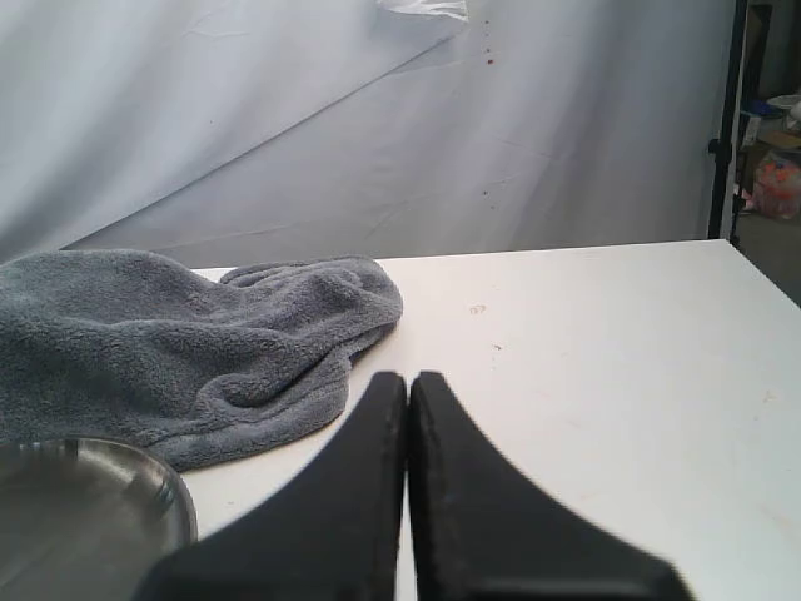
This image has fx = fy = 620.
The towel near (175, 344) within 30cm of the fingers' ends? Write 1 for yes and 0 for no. 0
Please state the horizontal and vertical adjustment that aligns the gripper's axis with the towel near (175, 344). 16.5cm to the left / 13.6cm down
